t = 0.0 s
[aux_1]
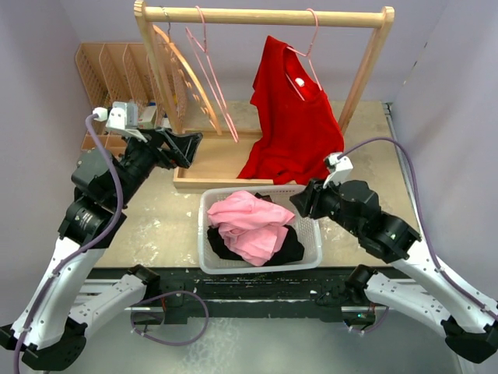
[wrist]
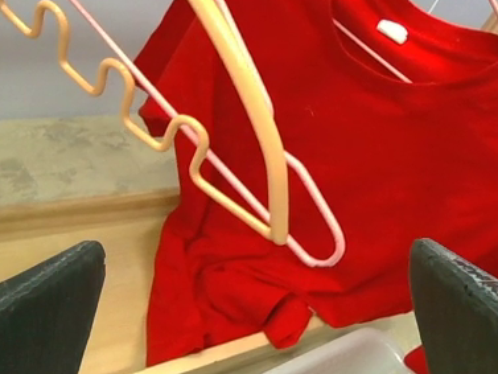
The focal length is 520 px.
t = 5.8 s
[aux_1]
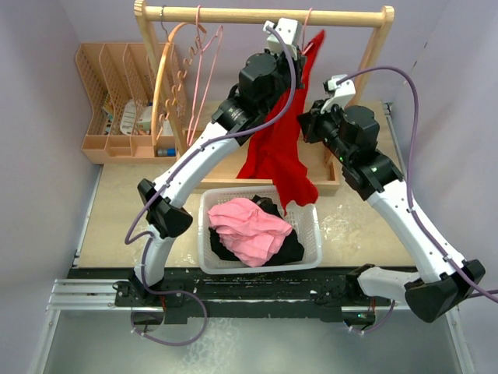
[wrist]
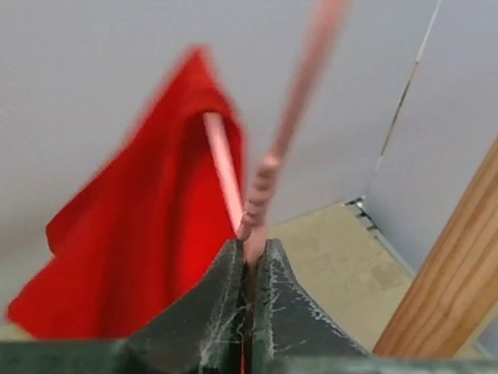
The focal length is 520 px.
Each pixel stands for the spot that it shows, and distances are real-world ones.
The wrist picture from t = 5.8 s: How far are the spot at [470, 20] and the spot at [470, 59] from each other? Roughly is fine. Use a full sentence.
The 3D distance between the spot at [470, 20] and the spot at [470, 59] comes to 5 cm.
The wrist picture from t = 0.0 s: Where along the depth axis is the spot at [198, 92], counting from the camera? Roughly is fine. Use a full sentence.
The spot at [198, 92] sits 56 cm from the camera.
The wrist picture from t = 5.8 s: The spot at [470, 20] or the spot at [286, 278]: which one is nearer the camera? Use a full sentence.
Comparing how far the spot at [470, 20] and the spot at [286, 278] are from the camera, the nearer is the spot at [286, 278].
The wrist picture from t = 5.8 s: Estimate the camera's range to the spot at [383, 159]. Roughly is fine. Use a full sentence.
The camera sees the spot at [383, 159] at a depth of 81 cm.
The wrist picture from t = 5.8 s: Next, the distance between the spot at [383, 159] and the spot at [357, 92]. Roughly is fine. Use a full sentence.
The segment joining the spot at [383, 159] and the spot at [357, 92] has a length of 17 cm.
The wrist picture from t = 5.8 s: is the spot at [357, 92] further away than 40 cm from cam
Yes
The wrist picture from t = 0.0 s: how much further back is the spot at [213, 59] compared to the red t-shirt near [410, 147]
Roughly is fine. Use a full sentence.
The front-to-back separation from the red t-shirt near [410, 147] back to the spot at [213, 59] is 8 cm.
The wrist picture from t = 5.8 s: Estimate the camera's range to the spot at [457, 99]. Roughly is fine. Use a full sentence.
Along the camera's viewing axis, the spot at [457, 99] is 65 cm out.
